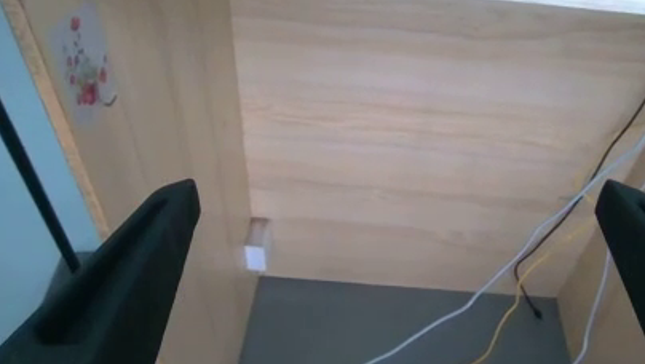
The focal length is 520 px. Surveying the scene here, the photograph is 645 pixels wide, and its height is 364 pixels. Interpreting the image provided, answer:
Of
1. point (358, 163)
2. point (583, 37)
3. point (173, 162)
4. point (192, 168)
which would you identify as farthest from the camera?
point (358, 163)

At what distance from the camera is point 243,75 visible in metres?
0.95

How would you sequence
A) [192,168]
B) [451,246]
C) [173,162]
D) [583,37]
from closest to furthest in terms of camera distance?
1. [173,162]
2. [192,168]
3. [583,37]
4. [451,246]

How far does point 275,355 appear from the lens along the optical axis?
1.21m

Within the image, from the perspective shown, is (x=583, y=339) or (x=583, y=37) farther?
(x=583, y=339)

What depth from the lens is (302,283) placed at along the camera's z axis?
4.382 ft

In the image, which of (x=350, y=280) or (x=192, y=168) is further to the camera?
(x=350, y=280)

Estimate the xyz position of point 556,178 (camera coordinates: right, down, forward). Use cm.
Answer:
(47.2, -0.7, 104.7)

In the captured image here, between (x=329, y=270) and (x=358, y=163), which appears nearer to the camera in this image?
(x=358, y=163)

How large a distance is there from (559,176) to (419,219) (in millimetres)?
301

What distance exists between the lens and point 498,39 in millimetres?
862

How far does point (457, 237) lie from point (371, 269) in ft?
0.75

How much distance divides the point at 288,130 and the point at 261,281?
47.4cm

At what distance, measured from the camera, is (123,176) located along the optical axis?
1.680ft

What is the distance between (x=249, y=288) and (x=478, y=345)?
0.55 metres

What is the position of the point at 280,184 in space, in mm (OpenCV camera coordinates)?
(-82, 7, 1126)

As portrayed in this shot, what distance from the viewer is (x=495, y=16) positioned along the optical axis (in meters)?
0.84

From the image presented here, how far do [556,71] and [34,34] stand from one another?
2.598 feet

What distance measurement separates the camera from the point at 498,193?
1.09 metres

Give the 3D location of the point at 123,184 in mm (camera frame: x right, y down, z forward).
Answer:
(-181, 3, 514)

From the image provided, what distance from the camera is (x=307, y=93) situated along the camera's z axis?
0.97 metres

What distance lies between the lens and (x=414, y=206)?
113.7 cm

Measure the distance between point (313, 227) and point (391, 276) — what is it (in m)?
0.25
